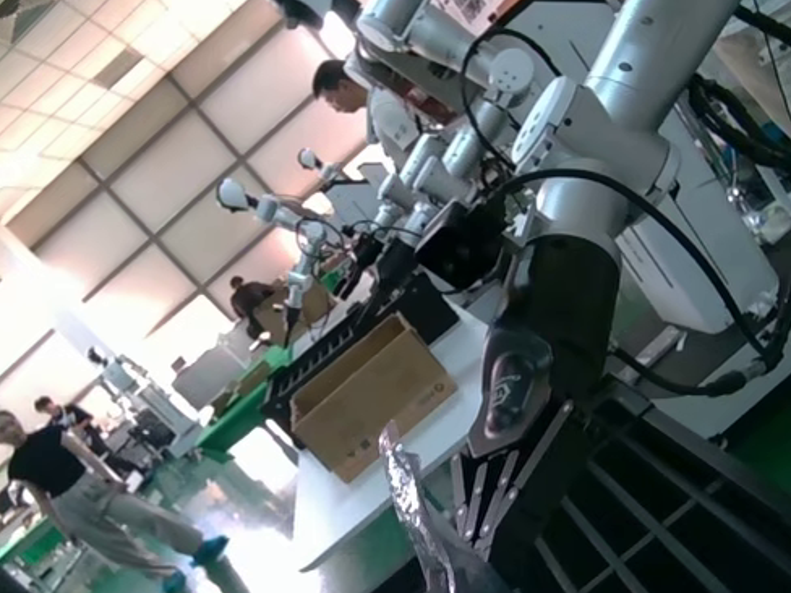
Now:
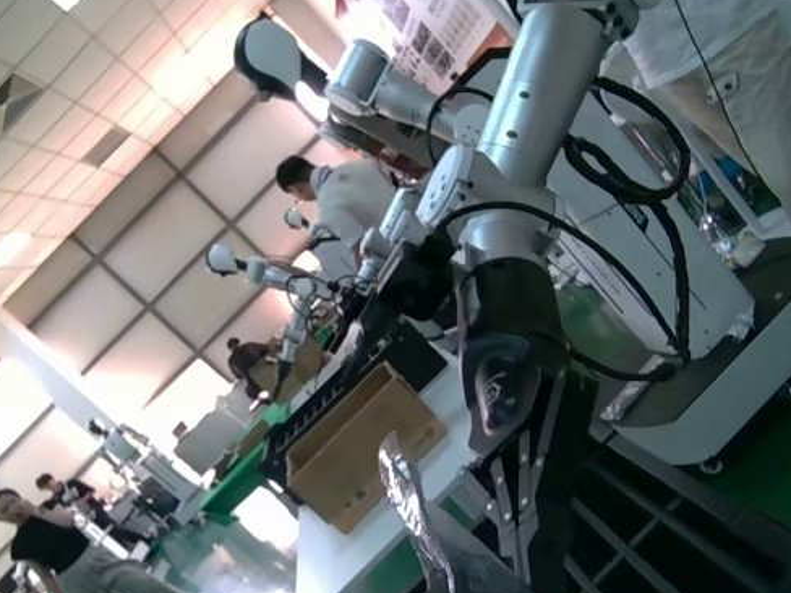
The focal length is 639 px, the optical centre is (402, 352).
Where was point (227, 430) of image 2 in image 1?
[227, 368]
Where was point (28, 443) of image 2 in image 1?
[27, 365]
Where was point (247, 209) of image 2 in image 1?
[259, 145]
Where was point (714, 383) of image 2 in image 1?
[729, 360]
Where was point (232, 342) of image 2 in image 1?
[235, 281]
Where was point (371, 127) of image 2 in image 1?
[402, 64]
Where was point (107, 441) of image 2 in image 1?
[106, 370]
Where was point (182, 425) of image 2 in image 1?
[181, 360]
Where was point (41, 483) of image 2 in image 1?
[39, 406]
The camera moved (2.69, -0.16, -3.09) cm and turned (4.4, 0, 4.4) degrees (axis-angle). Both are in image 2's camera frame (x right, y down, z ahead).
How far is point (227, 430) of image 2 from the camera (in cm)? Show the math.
Same point in image 1: (227, 368)
Lens distortion: small
Corrected for the turn = (227, 368) rotated by (-4.4, 0, -4.4) degrees = (230, 431)
Parallax in x = 230 − 227 = 3 px, too small to triangulate
Depth ≈ 640.1 cm
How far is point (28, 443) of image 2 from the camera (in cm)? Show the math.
Same point in image 1: (27, 365)
Lens distortion: small
Corrected for the turn = (27, 365) rotated by (-4.4, 0, -4.4) degrees = (29, 443)
Parallax in x = 29 − 28 = 1 px, too small to triangulate
Depth ≈ 638.7 cm
